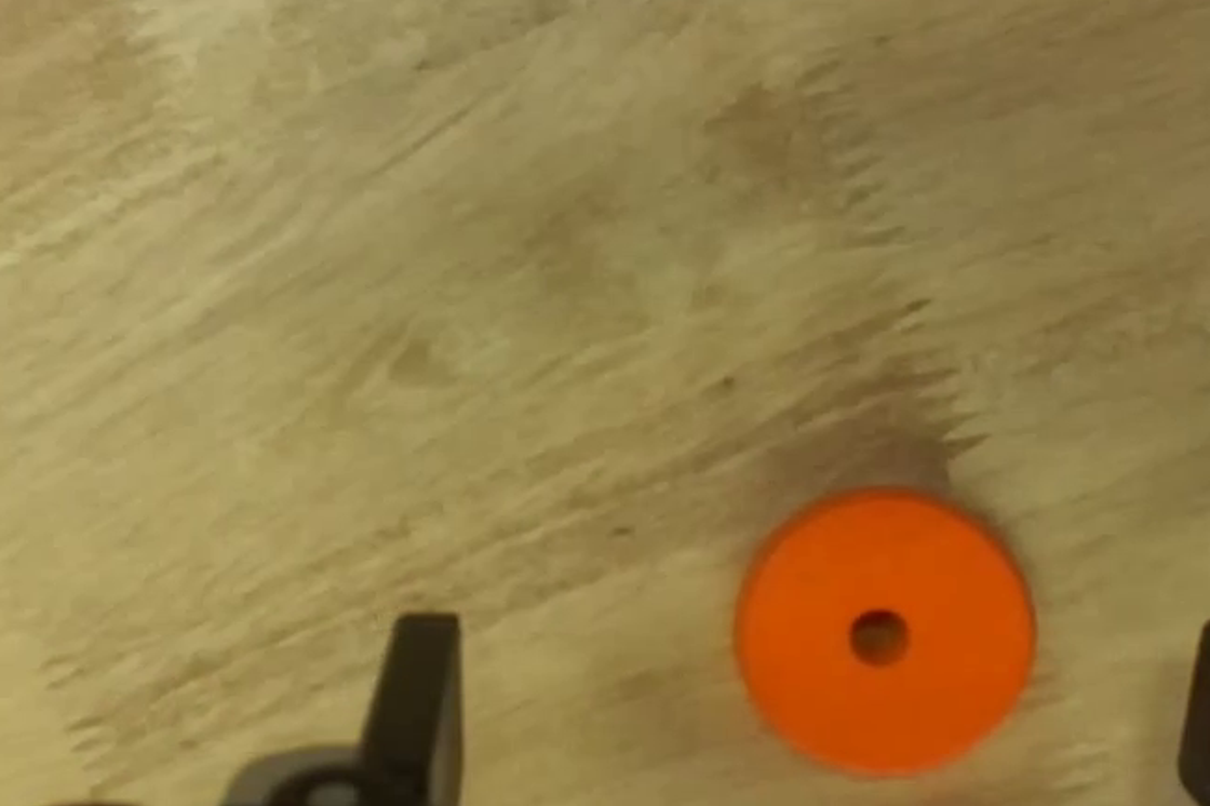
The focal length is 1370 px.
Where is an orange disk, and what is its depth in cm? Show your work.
Position in the image: (881, 605)
Opposite edges: (779, 529), (985, 736)
Apparent size = sqrt((985 - 779)**2 + (736 - 529)**2) = 292 px
Real size ~ 3.7 cm
Depth = focal length * real size / apparent size = 1370 * 3.7 / 292 = 17.4 cm
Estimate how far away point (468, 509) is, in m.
0.189
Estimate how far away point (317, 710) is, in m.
0.196
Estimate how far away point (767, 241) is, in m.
0.179
